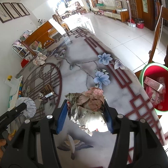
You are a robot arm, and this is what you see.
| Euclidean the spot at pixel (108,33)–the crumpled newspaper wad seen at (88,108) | 199.4 cm |
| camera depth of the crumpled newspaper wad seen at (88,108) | 9.9 cm |
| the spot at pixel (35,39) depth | 55.9 cm |
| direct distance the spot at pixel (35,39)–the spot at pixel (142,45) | 166.8 cm |
